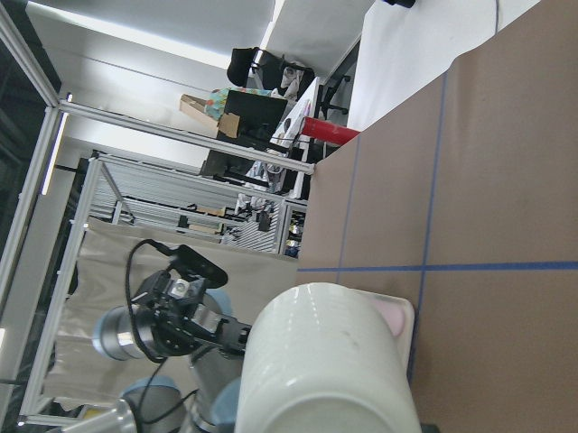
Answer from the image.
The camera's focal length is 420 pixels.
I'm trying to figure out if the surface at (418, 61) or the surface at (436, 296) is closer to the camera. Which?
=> surface at (436, 296)
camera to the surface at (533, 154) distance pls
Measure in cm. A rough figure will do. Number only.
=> 58
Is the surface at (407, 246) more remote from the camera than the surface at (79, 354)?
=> no
